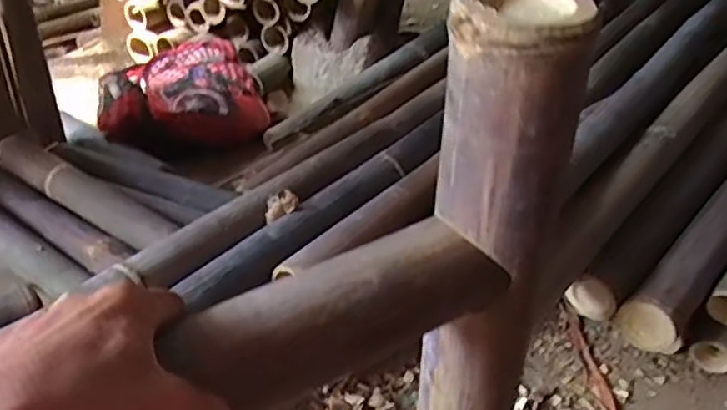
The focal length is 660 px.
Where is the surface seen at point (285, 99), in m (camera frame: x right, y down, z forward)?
(-0.187, -0.252, 1.570)

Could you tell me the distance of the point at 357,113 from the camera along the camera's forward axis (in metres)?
1.267

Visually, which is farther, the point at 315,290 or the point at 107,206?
the point at 107,206

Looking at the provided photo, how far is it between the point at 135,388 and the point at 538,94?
0.242 metres

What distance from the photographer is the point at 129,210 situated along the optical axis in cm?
98.3

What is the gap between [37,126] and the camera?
1.242 meters

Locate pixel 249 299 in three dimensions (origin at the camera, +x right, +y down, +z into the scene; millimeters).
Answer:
(-65, 54, 374)

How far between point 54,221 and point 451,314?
780mm

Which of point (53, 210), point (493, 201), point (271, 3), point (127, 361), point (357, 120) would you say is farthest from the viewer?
point (271, 3)

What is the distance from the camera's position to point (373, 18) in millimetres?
1571

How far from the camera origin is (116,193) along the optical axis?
40.00 inches

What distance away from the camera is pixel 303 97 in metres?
1.573

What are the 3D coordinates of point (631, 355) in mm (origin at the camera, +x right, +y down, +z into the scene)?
(383, 214, 946)

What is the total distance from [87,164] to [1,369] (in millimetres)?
925

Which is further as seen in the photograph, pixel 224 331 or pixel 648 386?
pixel 648 386

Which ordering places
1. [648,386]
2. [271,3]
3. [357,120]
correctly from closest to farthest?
[648,386] → [357,120] → [271,3]

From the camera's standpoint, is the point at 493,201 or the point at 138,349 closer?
the point at 138,349

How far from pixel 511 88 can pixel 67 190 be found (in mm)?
866

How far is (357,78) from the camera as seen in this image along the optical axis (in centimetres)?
135.1

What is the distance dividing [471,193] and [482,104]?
6.0 centimetres

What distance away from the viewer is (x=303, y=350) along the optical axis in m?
0.359

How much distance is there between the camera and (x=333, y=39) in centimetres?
154.2

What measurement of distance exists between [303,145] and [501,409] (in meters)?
0.790
